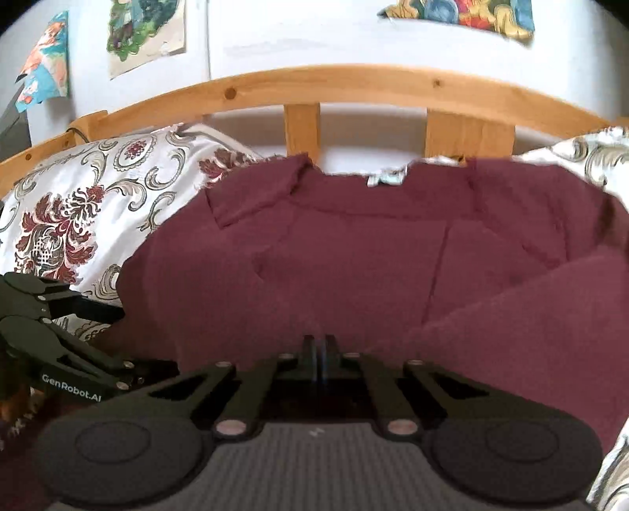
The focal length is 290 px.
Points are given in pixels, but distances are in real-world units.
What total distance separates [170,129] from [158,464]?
487 mm

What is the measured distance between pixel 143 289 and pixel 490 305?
0.259 m

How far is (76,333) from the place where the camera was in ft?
0.653

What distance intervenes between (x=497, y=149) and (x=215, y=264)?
34.9 cm

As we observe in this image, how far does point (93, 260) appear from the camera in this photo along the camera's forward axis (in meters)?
0.276

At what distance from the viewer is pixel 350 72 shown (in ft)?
0.980

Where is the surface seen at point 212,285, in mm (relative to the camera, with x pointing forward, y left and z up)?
(212, 81, -10)

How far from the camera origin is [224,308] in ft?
0.647

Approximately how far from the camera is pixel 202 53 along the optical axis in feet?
1.254

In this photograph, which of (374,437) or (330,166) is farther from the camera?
(330,166)

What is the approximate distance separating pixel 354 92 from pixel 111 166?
14.20 inches

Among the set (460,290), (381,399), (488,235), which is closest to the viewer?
(381,399)

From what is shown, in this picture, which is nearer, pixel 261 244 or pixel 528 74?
pixel 261 244

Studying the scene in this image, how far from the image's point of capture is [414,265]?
0.186 m

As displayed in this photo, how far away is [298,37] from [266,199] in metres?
0.285

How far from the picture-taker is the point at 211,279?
215 millimetres

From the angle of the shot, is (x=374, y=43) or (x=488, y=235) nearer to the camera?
(x=488, y=235)

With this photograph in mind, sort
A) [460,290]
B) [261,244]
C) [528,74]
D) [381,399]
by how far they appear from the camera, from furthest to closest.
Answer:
[528,74] → [261,244] → [460,290] → [381,399]

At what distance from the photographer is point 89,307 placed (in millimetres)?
198

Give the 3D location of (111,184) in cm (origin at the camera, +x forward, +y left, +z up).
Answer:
(32.6, 29.6, 12.7)

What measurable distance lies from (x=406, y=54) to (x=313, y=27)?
14.6 centimetres

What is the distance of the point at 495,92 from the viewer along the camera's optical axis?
9.96 inches

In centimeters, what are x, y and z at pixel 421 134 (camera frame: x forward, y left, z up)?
(33.6, -13.6, 18.2)
